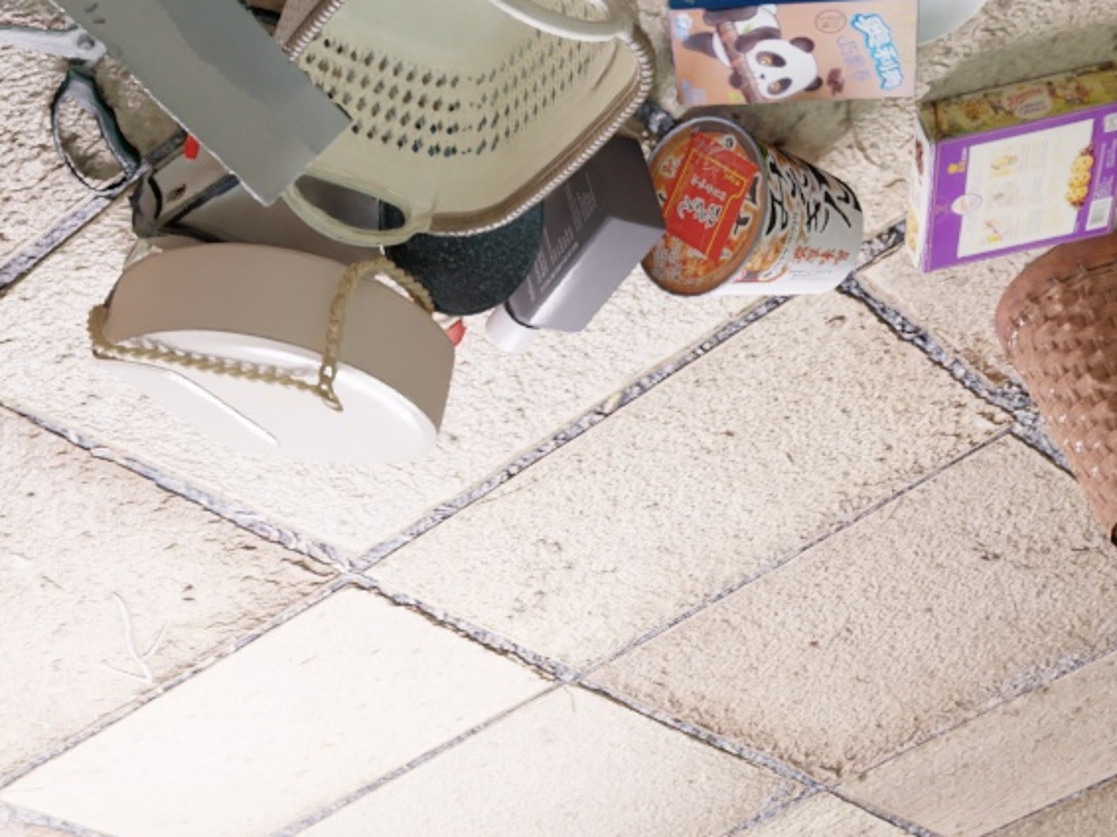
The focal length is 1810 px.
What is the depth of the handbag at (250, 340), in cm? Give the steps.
Edges: (89, 317), (450, 385)
Real size ≈ 23.5 cm
Size in the image = √((450 - 89)² + (385 - 317)²) = 367 px
Distance from the camera = focal length · real size / size in the image = 1810 · 23.5 / 367 = 115.9 cm
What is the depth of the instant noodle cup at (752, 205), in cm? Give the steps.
Edges: (660, 208), (862, 208)
Real size ≈ 13.8 cm
Size in the image = 862 - 660 = 202 px
Distance from the camera = focal length · real size / size in the image = 1810 · 13.8 / 202 = 123.7 cm
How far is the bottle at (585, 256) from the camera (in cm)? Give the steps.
Edges: (647, 162), (490, 341)
Real size ≈ 16.4 cm
Size in the image = √((647 - 490)² + (341 - 162)²) = 238 px
Distance from the camera = focal length · real size / size in the image = 1810 · 16.4 / 238 = 124.7 cm
